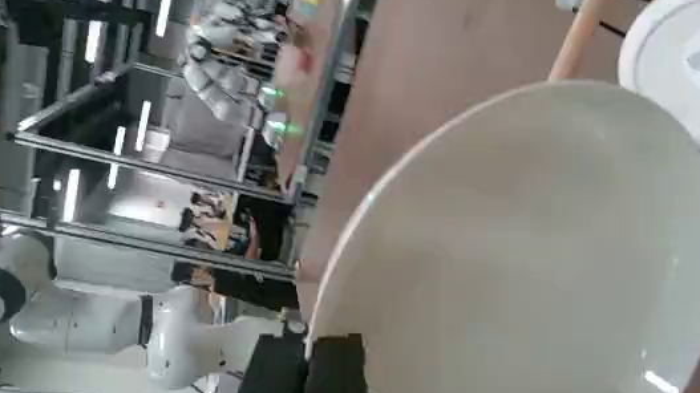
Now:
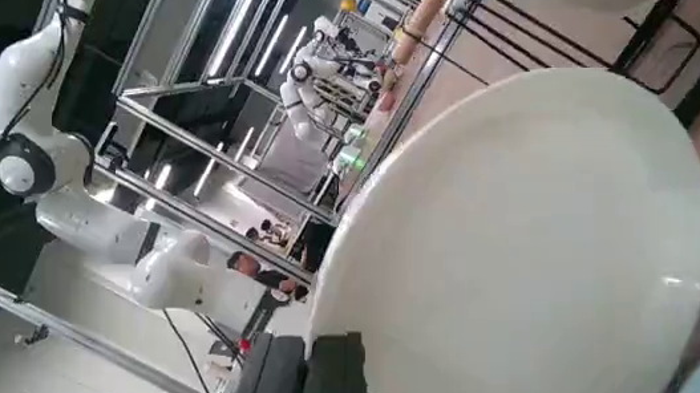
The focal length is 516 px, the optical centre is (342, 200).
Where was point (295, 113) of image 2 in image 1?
[209, 95]
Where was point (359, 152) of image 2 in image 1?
[286, 116]
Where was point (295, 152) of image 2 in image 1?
[206, 119]
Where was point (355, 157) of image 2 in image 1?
[284, 123]
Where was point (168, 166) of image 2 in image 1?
[73, 175]
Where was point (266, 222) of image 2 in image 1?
[194, 195]
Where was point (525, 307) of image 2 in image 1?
out of view
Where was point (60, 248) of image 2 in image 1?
out of view
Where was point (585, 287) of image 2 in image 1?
out of view
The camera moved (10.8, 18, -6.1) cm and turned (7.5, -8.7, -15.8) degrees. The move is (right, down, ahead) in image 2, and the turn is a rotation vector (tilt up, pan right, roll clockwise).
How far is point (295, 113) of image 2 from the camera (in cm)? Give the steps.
Same point in image 1: (209, 95)
Lens distortion: small
Without the rotation = (209, 95) rotated by (-7.5, 8.7, 15.8) degrees = (314, 145)
Parallax in y = 145 - 113 = 32 px
Pixels from centre = 145 - 200 = -55 px
Depth = (focal length * move down - pixels from centre * move ahead) / parallax = (516 * 18 - (-55) * (-6.1)) / 32 = (9288 - 335.5) / 32 = 8952.5 / 32 = 279.8 cm
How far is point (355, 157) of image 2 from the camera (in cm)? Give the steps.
Same point in image 1: (284, 123)
Lens distortion: small
Without the rotation = (284, 123) rotated by (-7.5, 8.7, 15.8) degrees = (376, 189)
Parallax in y = 189 - 157 = 32 px
Pixels from centre = 189 - 200 = -11 px
Depth = (focal length * move down - pixels from centre * move ahead) / parallax = (516 * 18 - (-11) * (-6.1)) / 32 = (9288 - 67.1) / 32 = 9220.9 / 32 = 288.2 cm
